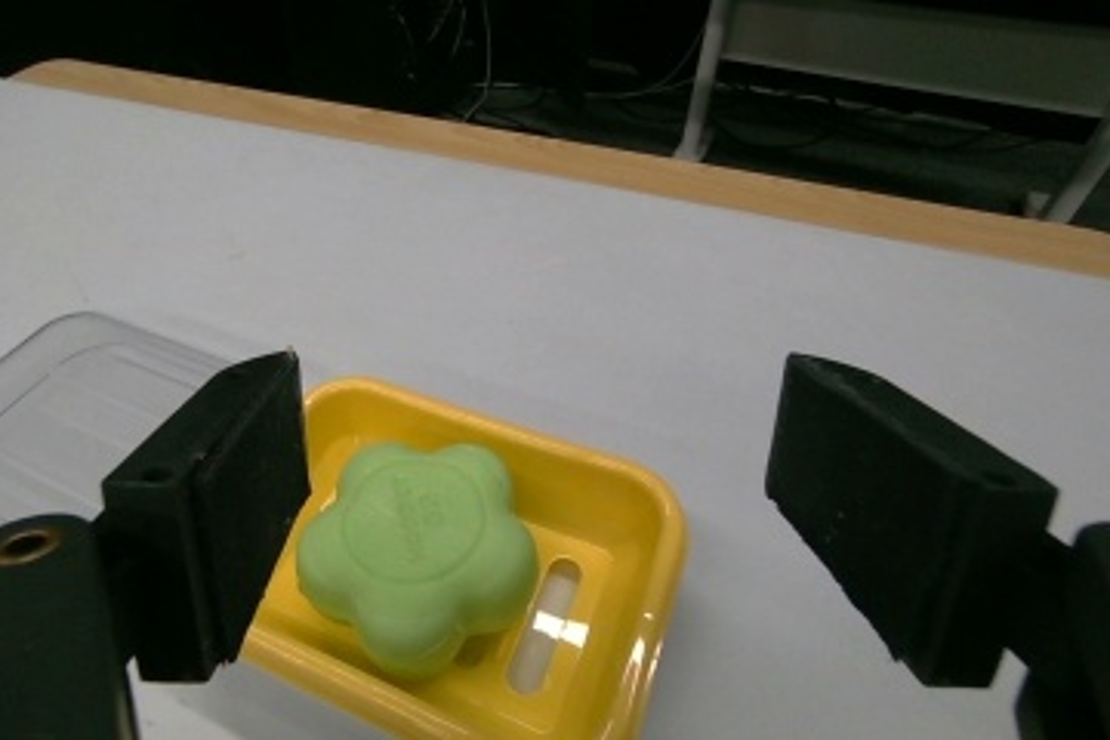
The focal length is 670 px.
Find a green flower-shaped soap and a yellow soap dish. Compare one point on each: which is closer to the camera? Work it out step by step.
Green flower-shaped soap: pixel (417, 553), depth: about 17.0 cm
Yellow soap dish: pixel (624, 510), depth: about 20.1 cm
Depths: 17.0 < 20.1
Answer: green flower-shaped soap
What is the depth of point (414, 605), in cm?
16.3
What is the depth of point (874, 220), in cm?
35.2
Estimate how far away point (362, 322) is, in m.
0.30
